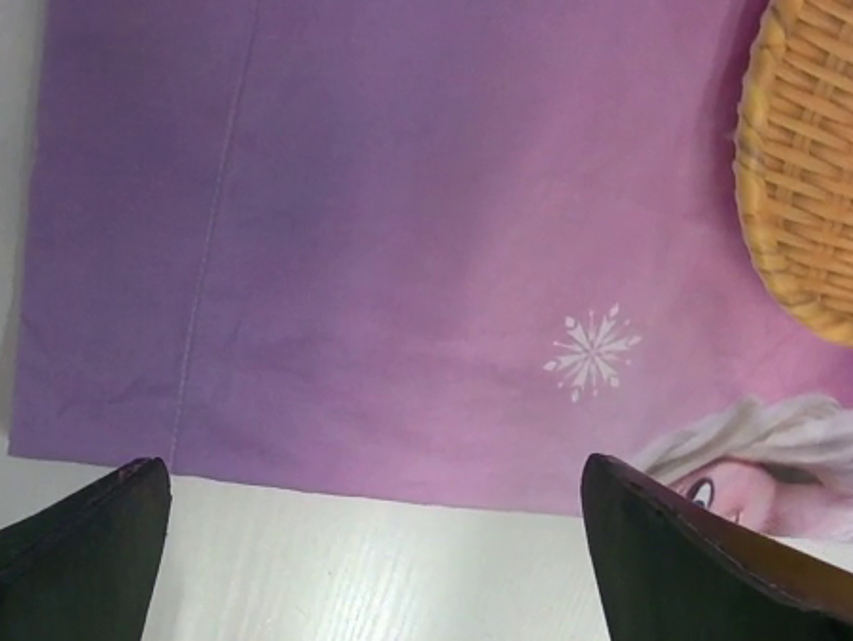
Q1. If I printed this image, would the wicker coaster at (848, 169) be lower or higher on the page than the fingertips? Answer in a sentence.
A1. In the image, the wicker coaster at (848, 169) appears higher than the fingertips.

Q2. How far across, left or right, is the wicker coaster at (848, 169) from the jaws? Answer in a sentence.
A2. Compared with the fingertips, the wicker coaster sits off to the side by 6 inches right.

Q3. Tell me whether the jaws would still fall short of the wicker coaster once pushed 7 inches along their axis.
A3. no

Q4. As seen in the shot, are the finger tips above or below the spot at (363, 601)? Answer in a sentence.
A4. The finger tips appear above the spot at (363, 601) in the shot.

